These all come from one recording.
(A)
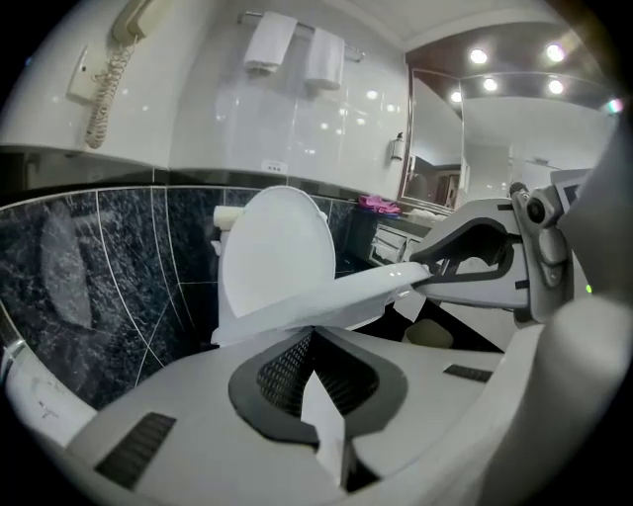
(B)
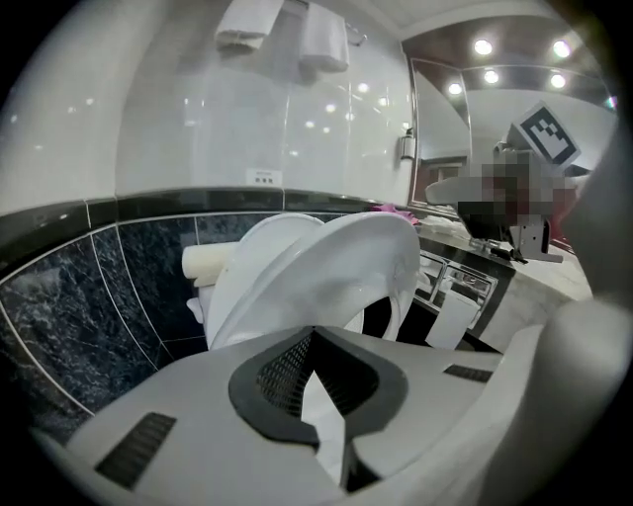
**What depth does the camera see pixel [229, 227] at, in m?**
Somewhere near 0.366 metres.

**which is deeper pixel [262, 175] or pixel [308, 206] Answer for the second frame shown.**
I think pixel [308, 206].

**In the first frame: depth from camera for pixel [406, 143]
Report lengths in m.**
It's about 0.731 metres away.

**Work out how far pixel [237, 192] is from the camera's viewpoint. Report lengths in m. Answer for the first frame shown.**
I'd estimate 0.510 metres.

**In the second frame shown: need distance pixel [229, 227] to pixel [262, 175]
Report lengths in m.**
My estimate is 0.166 metres.

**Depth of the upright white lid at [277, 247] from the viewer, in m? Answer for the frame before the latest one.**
About 0.431 metres from the camera.

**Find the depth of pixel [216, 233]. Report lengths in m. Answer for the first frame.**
Roughly 0.528 metres from the viewpoint.

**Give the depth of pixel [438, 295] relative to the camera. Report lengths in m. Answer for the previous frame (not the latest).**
Pixel [438, 295] sits about 0.104 metres away.

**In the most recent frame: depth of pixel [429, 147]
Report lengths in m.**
I'd estimate 0.625 metres.

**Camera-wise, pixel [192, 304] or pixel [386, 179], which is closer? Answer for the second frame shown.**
It looks like pixel [192, 304] is nearer.

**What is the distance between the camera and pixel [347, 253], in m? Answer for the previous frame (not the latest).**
Pixel [347, 253] sits about 0.842 metres away.

